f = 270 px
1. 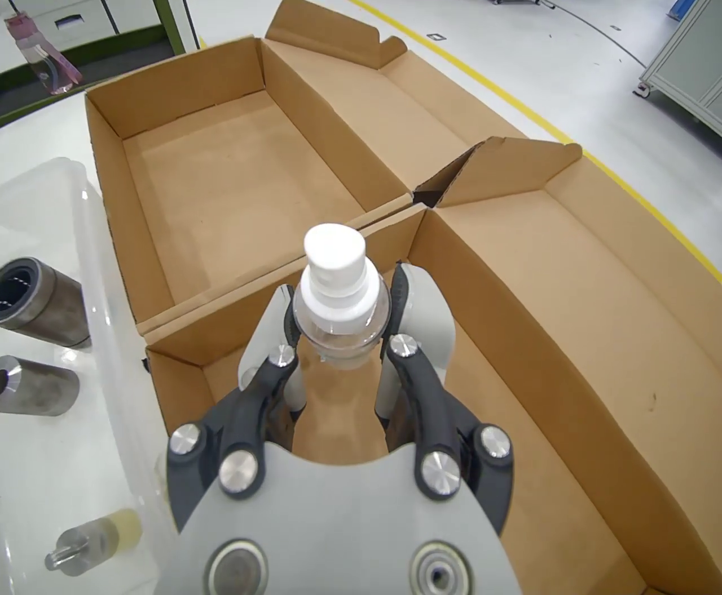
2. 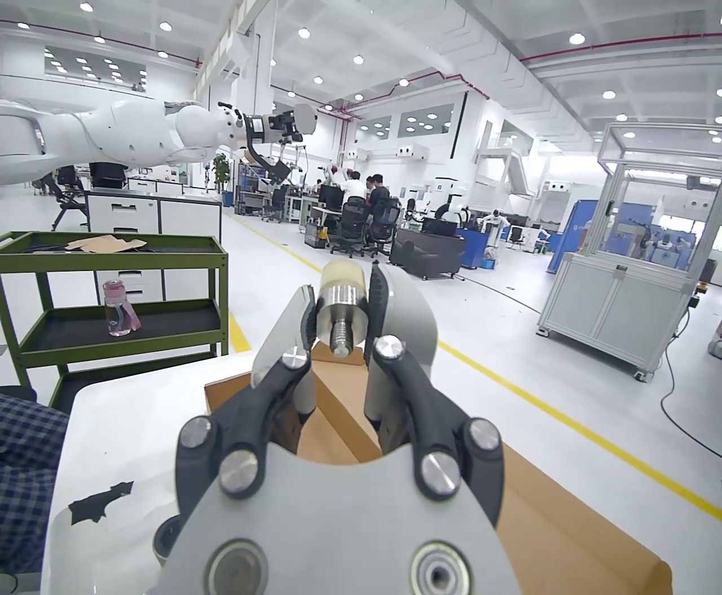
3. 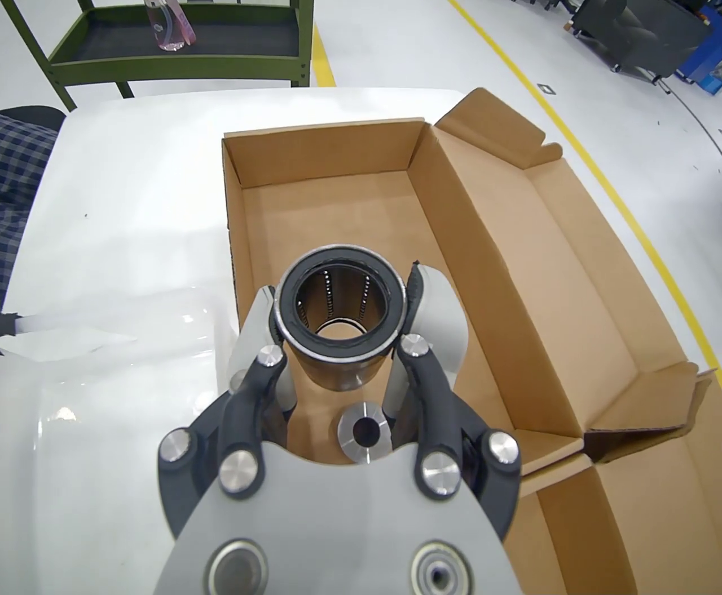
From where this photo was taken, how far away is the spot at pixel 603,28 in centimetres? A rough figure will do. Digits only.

197

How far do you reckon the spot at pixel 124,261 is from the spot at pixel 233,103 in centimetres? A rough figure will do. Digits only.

25

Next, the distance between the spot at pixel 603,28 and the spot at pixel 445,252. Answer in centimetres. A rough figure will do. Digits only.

339

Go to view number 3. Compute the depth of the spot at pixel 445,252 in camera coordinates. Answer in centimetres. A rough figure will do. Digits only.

29

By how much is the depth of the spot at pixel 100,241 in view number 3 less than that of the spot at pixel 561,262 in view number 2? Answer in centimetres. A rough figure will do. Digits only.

197

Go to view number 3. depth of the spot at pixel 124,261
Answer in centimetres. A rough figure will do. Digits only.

25

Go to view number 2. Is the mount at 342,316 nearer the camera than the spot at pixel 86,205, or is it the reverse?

mount at 342,316

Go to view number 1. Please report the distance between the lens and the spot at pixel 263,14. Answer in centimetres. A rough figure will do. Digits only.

182

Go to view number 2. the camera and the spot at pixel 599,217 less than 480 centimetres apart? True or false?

true

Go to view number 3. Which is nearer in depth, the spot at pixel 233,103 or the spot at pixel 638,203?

spot at pixel 233,103

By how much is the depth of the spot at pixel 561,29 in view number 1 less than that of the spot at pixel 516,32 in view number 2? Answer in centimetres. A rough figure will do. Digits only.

127

